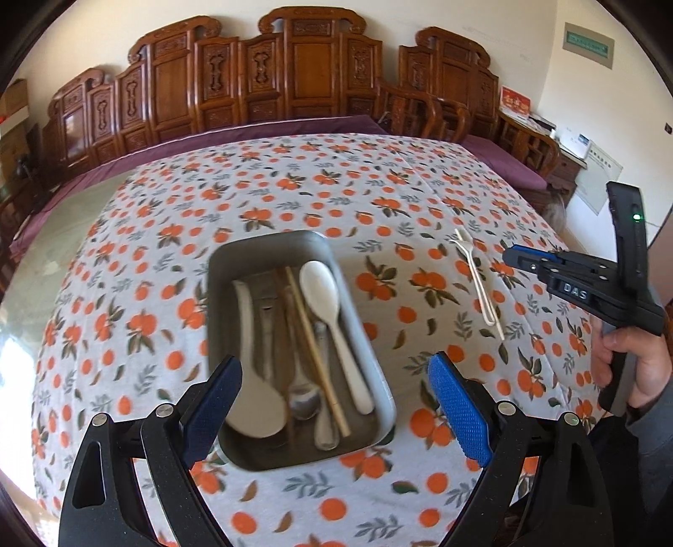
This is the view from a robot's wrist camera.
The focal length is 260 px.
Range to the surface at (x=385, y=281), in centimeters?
29.7 cm.

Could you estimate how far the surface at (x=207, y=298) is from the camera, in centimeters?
20.2 cm.

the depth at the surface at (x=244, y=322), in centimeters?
22.4 cm.

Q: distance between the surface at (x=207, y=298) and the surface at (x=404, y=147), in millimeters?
612 mm.

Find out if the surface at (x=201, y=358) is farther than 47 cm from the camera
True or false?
False.

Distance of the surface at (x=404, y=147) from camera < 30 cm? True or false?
False.

